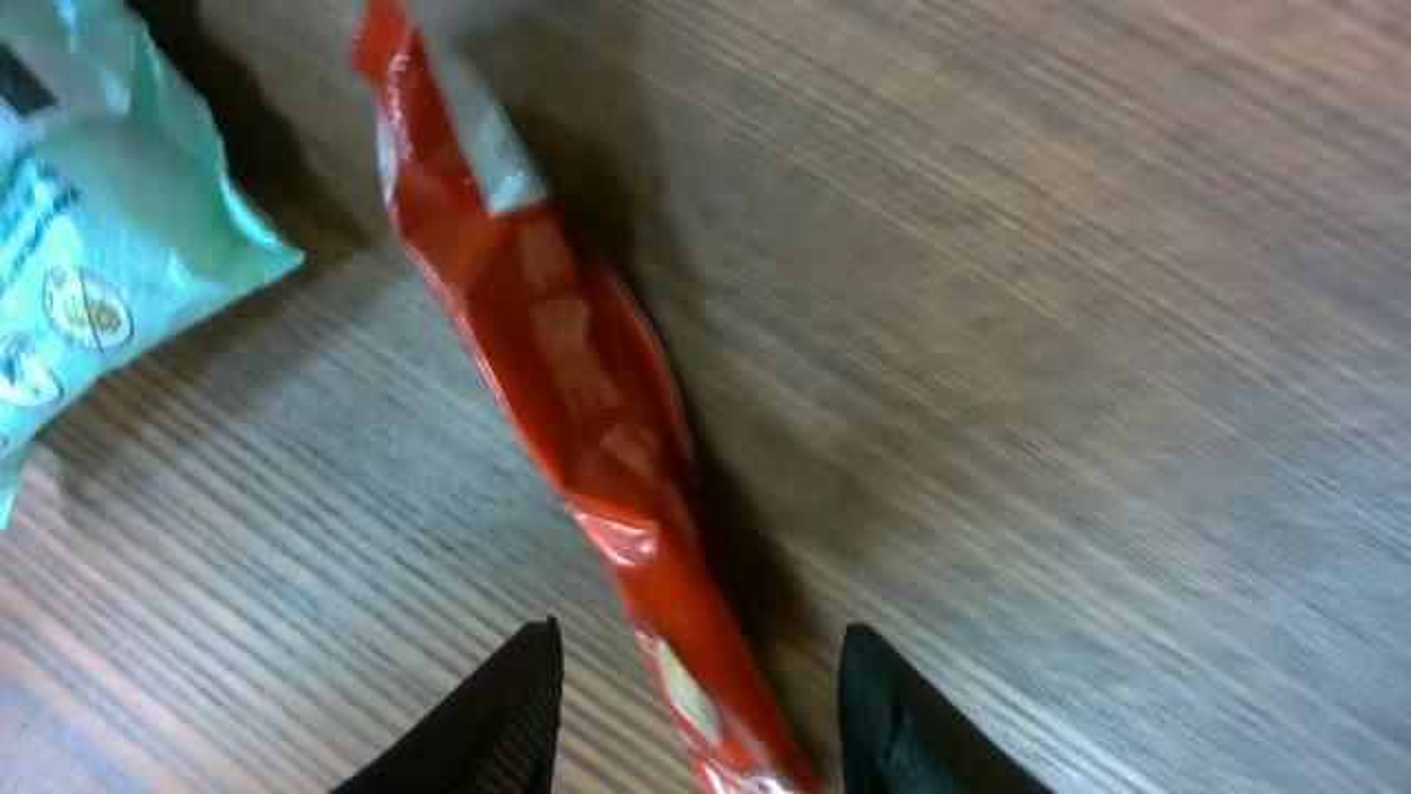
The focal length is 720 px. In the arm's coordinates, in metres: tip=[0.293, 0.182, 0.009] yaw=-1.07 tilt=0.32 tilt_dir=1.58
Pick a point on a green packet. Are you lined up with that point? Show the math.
Green packet: at (139, 243)
Where the gripper would land: (714, 622)
Gap right in the image ≈ -0.079 m
Gap up in the image ≈ 0.052 m
Image right, in the arm's axes = (cos(yaw), sin(yaw)) = (cos(-1.07), sin(-1.07)) = (0.480, -0.877)
Image up, in the arm's axes = (-sin(yaw), cos(yaw)) = (0.877, 0.480)
Move = gap right × image right + gap up × image up = -0.079 × (0.480, -0.877) + 0.052 × (0.877, 0.480) = (0.008, 0.094) m
New position = tip + move = (0.293, 0.182) + (0.008, 0.094) = (0.301, 0.276) m
Distance to move = √(0.008² + 0.094²) = 0.094 m
Lined up (within 0.02 m)? 0.094 ≥ 0.02, so no
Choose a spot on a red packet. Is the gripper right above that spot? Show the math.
Red packet: at (552, 327)
Where the gripper would land: (714, 622)
Gap right in the image ≈ -0.022 m
Gap up in the image ≈ 0.042 m
Image right, in the arm's axes = (cos(yaw), sin(yaw)) = (cos(-1.07), sin(-1.07)) = (0.480, -0.877)
Image up, in the arm's axes = (-sin(yaw), cos(yaw)) = (0.877, 0.480)
Move = gap right × image right + gap up × image up = -0.022 × (0.480, -0.877) + 0.042 × (0.877, 0.480) = (0.026, 0.039) m
New position = tip + move = (0.293, 0.182) + (0.026, 0.039) = (0.319, 0.221) m
Distance to move = √(0.026² + 0.039²) = 0.047 m
Lined up (within 0.02 m)? 0.047 ≥ 0.02, so no
